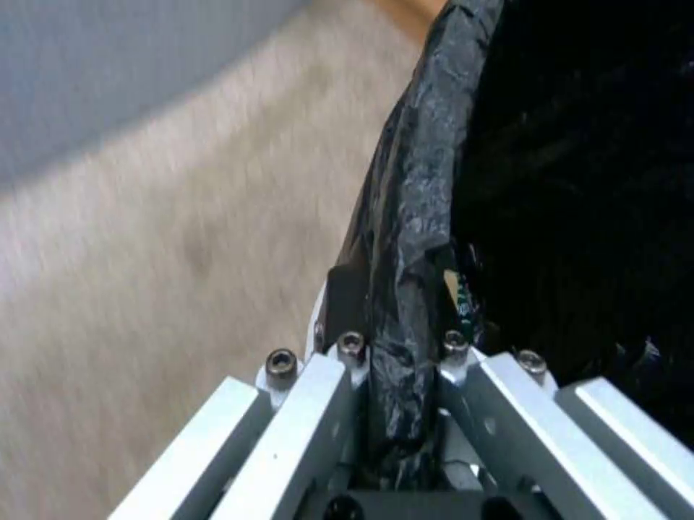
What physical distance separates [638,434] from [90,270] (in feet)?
1.521

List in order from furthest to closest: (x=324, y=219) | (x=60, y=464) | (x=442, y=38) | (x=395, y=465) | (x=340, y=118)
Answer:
(x=340, y=118) → (x=324, y=219) → (x=60, y=464) → (x=442, y=38) → (x=395, y=465)

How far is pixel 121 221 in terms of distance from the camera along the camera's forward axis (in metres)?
0.414

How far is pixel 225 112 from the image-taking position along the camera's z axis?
1.698 ft

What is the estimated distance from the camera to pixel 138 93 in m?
0.444

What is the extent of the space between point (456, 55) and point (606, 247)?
6.79 inches

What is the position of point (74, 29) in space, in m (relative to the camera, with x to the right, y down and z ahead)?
(-0.276, -0.176, 0.353)

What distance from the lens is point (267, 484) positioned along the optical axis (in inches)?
2.49

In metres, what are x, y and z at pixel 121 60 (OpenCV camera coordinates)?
(-0.262, -0.175, 0.405)

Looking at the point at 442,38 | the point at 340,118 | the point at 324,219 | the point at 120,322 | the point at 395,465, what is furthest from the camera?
the point at 340,118

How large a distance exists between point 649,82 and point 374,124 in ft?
1.421

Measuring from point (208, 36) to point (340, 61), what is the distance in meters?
0.235

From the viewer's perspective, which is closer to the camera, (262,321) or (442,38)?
(442,38)

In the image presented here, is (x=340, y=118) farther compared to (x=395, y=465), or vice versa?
(x=340, y=118)

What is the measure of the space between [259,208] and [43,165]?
0.812 feet

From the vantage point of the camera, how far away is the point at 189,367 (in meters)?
0.372

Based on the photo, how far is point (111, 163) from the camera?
43.9 cm

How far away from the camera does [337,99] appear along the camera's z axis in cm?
59.0

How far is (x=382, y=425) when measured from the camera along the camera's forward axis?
0.089 metres

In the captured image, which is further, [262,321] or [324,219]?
[324,219]

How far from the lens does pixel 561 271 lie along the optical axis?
235 millimetres

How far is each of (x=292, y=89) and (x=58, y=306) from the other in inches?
15.14

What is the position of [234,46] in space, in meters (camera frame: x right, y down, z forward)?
(-0.171, -0.246, 0.535)
